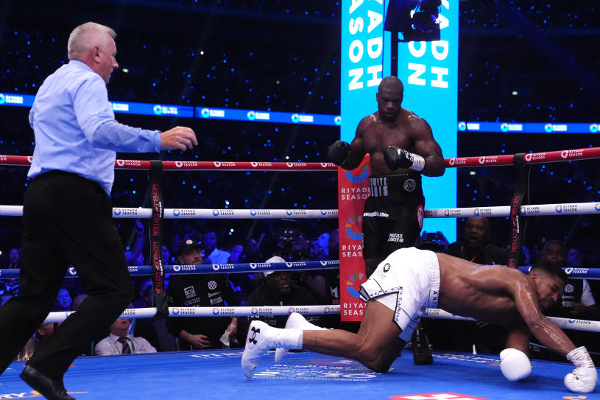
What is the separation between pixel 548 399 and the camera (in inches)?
88.4

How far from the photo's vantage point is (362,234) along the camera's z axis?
11.5ft

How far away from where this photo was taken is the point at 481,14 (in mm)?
16063

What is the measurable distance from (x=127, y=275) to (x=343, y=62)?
7831 mm

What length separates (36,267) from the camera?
6.60ft

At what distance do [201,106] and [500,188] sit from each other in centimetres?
625

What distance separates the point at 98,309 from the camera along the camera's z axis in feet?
6.43

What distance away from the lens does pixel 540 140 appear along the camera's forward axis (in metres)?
16.1

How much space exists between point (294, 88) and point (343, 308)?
1244cm

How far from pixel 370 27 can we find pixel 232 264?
6.40 meters

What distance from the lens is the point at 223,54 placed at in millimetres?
15490

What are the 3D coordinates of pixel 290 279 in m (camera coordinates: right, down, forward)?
(-0.05, 0.44, 3.99)

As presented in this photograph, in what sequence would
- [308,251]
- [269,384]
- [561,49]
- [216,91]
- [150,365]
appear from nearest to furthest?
[269,384] → [150,365] → [308,251] → [561,49] → [216,91]

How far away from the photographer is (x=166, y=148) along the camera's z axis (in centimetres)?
191

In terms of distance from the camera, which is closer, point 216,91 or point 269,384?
point 269,384

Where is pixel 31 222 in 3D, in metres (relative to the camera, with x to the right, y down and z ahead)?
(-0.75, 0.06, 1.99)

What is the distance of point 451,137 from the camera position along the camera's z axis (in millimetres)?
9335

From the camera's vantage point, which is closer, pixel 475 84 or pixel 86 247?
pixel 86 247

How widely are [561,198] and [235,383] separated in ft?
44.5

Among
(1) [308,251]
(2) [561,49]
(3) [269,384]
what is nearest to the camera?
(3) [269,384]

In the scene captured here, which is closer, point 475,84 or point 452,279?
point 452,279

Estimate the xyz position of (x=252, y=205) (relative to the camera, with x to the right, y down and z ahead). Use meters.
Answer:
(-0.92, 0.11, 14.03)

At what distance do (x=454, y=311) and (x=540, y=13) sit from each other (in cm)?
1524
